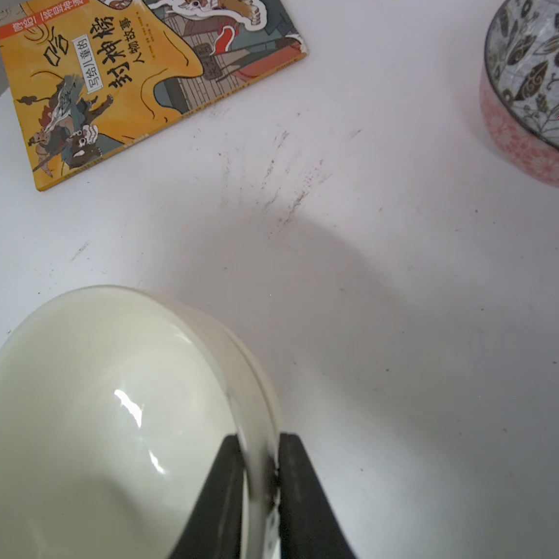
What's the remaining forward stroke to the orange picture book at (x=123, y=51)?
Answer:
About 25.3 cm.
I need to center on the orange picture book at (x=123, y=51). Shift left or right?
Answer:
Left.
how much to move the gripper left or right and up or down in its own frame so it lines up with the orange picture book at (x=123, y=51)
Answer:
11.1 cm to the left and 11.5 cm up.
